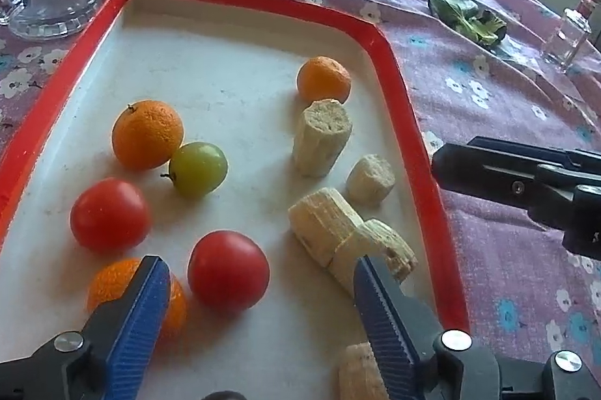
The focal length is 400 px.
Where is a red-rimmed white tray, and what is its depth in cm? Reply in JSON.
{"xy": [214, 51], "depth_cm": 27.6}
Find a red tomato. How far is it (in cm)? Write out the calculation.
Pixel: (228, 268)
Edges: (191, 255), (266, 288)
Span in pixels = √((266 - 191)² + (288 - 255)²) = 82 px
Physical span ≈ 3.2 cm
Distance from the camera = focal length × physical span / span in pixels = 400 × 3.2 / 82 = 15.6 cm
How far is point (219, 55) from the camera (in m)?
0.28
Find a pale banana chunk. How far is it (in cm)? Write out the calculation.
Pixel: (322, 131)
Edges: (301, 173), (337, 101)
Span in pixels = √((337 - 301)² + (173 - 101)²) = 80 px
Physical span ≈ 4.3 cm
Distance from the camera = focal length × physical span / span in pixels = 400 × 4.3 / 80 = 21.5 cm
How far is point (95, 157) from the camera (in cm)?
19.8
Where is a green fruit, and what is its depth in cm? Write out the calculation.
Pixel: (199, 163)
Edges: (175, 187), (219, 148)
Span in pixels = √((219 - 175)² + (187 - 148)²) = 59 px
Physical span ≈ 2.8 cm
Distance from the camera = focal length × physical span / span in pixels = 400 × 2.8 / 59 = 19.0 cm
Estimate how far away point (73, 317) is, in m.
0.14
